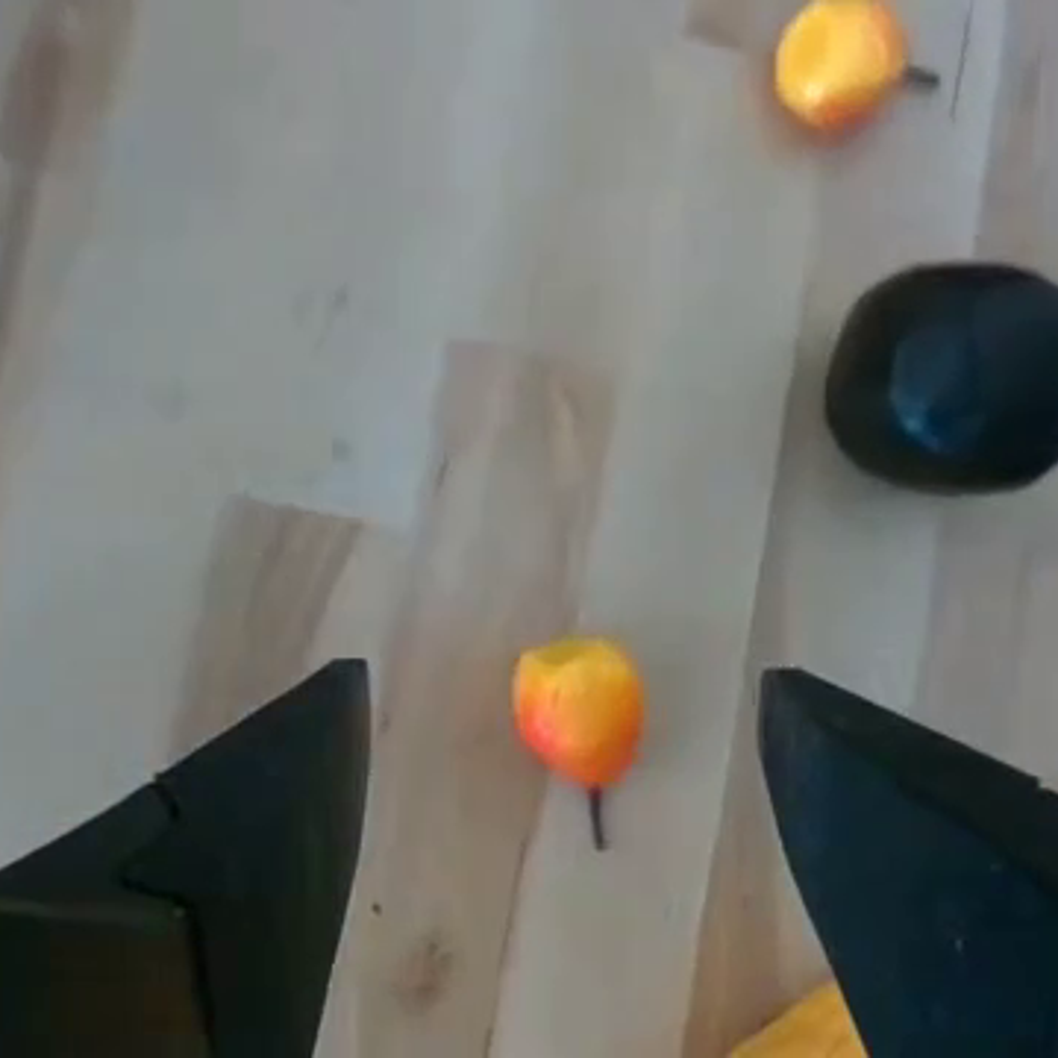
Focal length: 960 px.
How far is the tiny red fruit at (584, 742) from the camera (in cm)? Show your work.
Real size: about 2.6 cm
Opposite edges: (524, 742), (639, 742)
Apparent size = 639 - 524 = 115 px
Depth = focal length * real size / apparent size = 960 * 2.6 / 115 = 21.7 cm
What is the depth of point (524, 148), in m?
0.235
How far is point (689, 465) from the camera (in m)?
0.236
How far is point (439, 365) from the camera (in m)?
0.227
